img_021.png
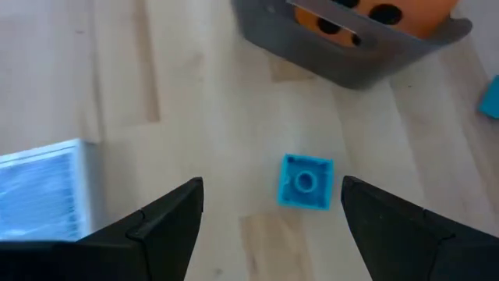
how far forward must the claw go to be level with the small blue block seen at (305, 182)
4.7 cm

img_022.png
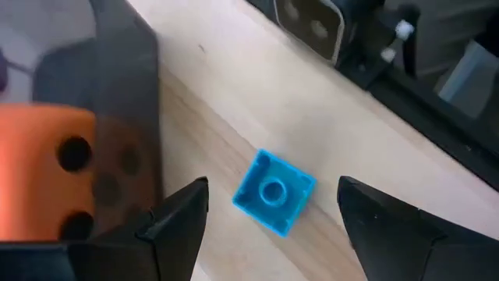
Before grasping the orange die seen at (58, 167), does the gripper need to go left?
Yes

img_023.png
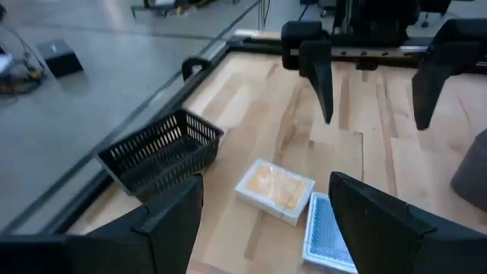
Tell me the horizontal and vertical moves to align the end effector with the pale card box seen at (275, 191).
2.9 cm to the right, 12.1 cm down

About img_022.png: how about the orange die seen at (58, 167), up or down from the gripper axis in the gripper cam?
Up

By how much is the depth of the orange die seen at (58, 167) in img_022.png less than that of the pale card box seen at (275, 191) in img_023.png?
22.7 cm

